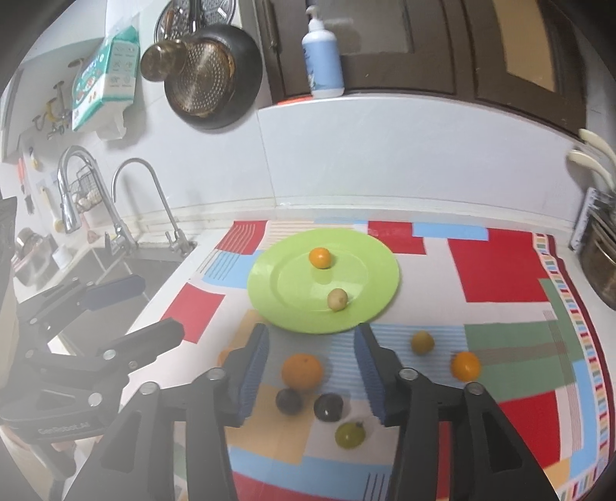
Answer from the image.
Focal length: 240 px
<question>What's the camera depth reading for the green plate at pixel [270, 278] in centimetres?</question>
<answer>35.4 cm</answer>
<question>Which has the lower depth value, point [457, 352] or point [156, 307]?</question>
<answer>point [457, 352]</answer>
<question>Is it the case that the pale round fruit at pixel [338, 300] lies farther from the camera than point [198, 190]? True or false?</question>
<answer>false</answer>
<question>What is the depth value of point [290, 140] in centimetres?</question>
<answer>38.4 cm</answer>
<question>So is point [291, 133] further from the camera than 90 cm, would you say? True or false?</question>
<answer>false</answer>
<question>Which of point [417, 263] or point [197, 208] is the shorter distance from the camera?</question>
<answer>point [417, 263]</answer>
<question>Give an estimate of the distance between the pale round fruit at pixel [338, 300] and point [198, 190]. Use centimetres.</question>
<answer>43.4 cm</answer>
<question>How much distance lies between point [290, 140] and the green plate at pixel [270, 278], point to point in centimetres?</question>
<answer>24.7 cm</answer>
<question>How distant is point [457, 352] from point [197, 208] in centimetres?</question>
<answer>60.3 cm</answer>
